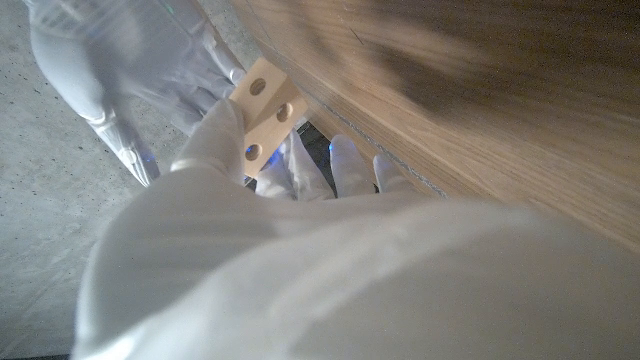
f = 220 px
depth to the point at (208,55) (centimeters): 21.7
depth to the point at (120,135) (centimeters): 19.1
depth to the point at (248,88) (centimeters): 12.6
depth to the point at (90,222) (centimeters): 78.0
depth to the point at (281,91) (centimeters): 12.4
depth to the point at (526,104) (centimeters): 12.5
